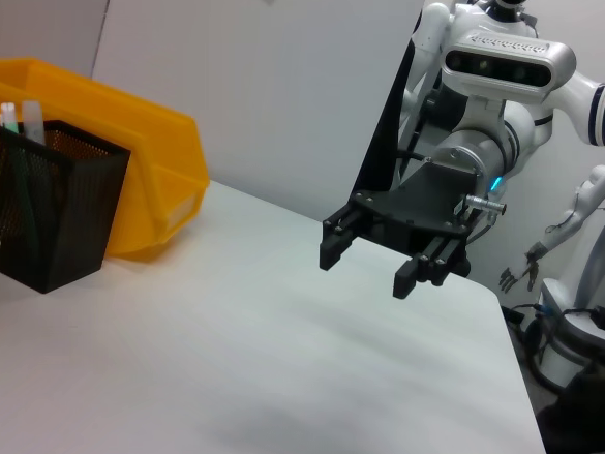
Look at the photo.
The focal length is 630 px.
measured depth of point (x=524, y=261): 2.497 m
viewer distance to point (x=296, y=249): 0.738 m
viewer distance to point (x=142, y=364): 0.433 m
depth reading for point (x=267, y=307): 0.575 m
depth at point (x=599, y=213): 2.736 m
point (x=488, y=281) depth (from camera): 2.940 m
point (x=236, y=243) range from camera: 0.694 m
